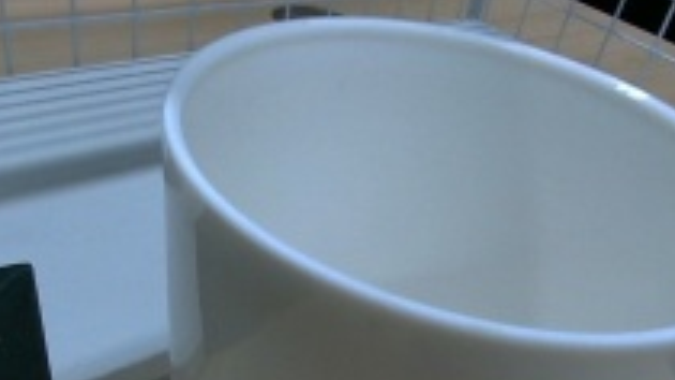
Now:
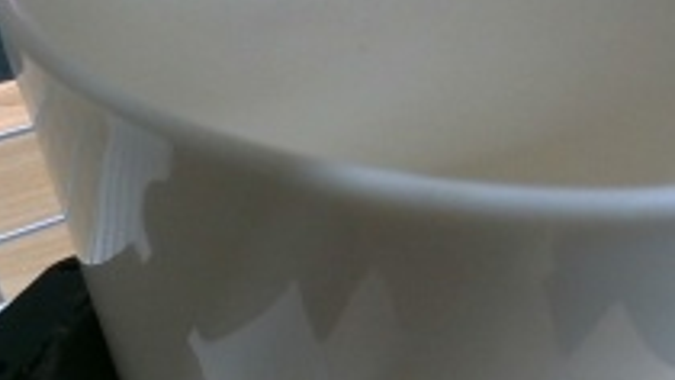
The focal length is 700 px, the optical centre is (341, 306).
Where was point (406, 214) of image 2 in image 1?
moved
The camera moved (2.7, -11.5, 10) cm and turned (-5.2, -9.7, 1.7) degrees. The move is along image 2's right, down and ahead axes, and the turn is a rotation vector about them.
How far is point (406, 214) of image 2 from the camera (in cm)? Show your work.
Same point in image 1: it moved, so can't triangulate
Estimated depth ~ 3.4 cm
